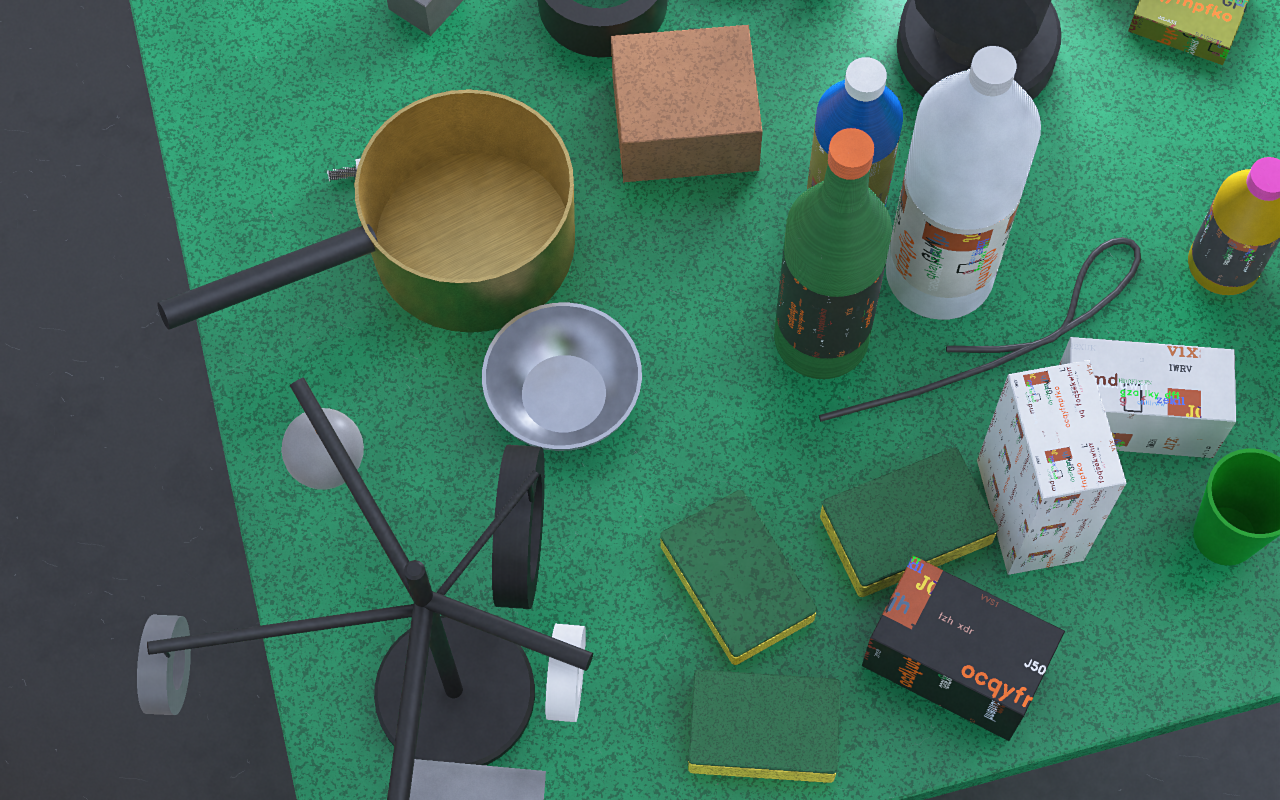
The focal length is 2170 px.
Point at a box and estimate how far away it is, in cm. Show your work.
Position in the image: (961, 648)
Endpoints: (885, 610), (1038, 686)
Size in the image = √((1038 - 885)² + (686 - 610)²) = 171 px
Real size ≈ 12.0 cm
Distance = focal length · real size / size in the image = 2170 · 12.0 / 171 = 152.3 cm
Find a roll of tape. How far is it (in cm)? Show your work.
Position in the image: (517, 528)
Endpoints: (512, 607), (523, 446)
Size in the image = √((523 - 512)² + (607 - 446)²) = 161 px
Real size ≈ 11.0 cm
Distance = focal length · real size / size in the image = 2170 · 11.0 / 161 = 148.3 cm
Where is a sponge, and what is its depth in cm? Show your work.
Position in the image: (737, 577)
Endpoints: (698, 511), (777, 641)
Size in the image = √((777 - 698)² + (641 - 511)²) = 152 px
Real size ≈ 11.6 cm
Distance = focal length · real size / size in the image = 2170 · 11.6 / 152 = 165.6 cm
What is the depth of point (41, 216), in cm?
267.5
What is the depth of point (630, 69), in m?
1.75
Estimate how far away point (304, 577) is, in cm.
165.8
